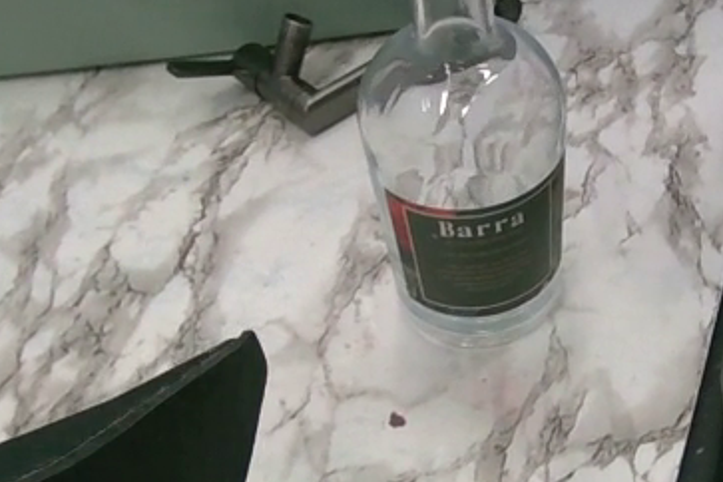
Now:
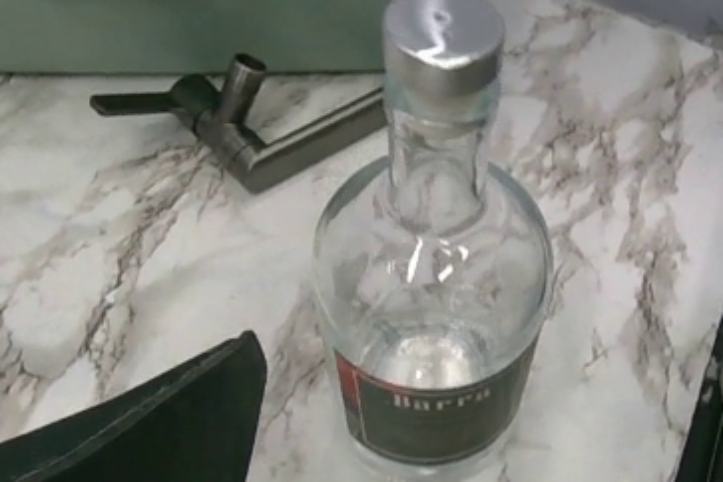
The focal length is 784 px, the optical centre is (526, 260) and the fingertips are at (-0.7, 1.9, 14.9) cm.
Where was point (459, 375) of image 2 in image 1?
[494, 198]
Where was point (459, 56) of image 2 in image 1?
out of view
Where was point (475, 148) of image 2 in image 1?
out of view
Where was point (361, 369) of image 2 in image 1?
[408, 201]
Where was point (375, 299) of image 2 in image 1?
[414, 132]
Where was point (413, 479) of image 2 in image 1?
[471, 341]
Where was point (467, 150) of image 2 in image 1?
out of view
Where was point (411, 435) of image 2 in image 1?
[460, 275]
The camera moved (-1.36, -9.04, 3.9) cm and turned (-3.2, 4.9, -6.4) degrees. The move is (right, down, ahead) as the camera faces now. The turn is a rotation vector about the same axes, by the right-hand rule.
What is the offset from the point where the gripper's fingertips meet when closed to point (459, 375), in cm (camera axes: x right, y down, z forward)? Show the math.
Match in image 1: (494, 198)
Lens distortion: small
Corrected for the turn = (494, 198) rotated by (3.2, -4.9, 6.4) degrees = (436, 146)
Disparity in y = 146 - 375 = -229 px
Pixels from centre = 146 - 260 = -114 px
Depth = (focal length · move down - pixels from centre · move ahead) / disparity = (784 · (-9.04) - (-114) · 3.9) / (-229) = (-7087.36 - (-444.6)) / (-229) = -6642.76 / (-229) = 29.0 cm
Right of the camera = (x - centre x) · depth / focal length = (459 - 526) · 29.0 / 784 = -2.5 cm
Down from the camera = (y - centre y) · depth / focal length = (375 - 260) · 29.0 / 784 = 4.3 cm
Offset = (right, down, depth) - fingertips = (-2.5, 4.3, 29.0) - (-0.7, 1.9, 14.9) = (-1.8, 2.4, 14.1) cm
Would the fingertips close on that exact spot? no
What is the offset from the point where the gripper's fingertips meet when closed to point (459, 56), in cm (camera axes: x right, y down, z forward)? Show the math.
Match in image 1: out of view, so can't triangulate
Depth ≈ 20.2 cm
Right of the camera = (x - centre x) · depth / focal length = (459 - 526) · 20.2 / 784 = -1.7 cm
Down from the camera = (y - centre y) · depth / focal length = (56 - 260) · 20.2 / 784 = -5.3 cm
Offset = (right, down, depth) - fingertips = (-1.7, -5.3, 20.2) - (-0.7, 1.9, 14.9) = (-1.0, -7.2, 5.3) cm
Would the fingertips close on that exact spot? no
